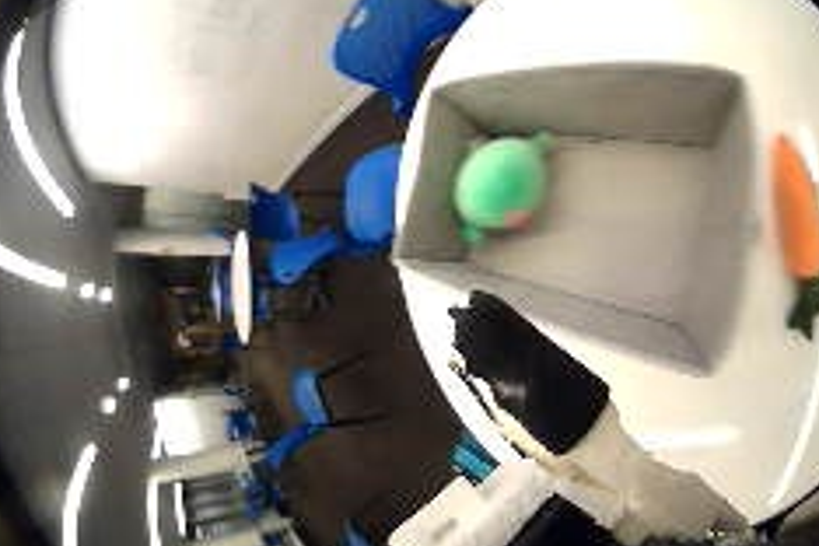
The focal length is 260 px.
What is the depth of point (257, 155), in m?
2.76
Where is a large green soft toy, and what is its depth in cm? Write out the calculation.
Pixel: (502, 180)
Endpoints: (502, 138), (502, 229)
Size in pixels = 229 - 138 = 91 px
Real size ≈ 11.3 cm
Distance = focal length × real size / size in pixels = 260 × 11.3 / 91 = 32.3 cm
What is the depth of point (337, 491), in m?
2.46
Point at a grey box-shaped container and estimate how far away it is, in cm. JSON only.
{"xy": [628, 257], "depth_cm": 28.4}
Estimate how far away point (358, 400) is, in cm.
214.7
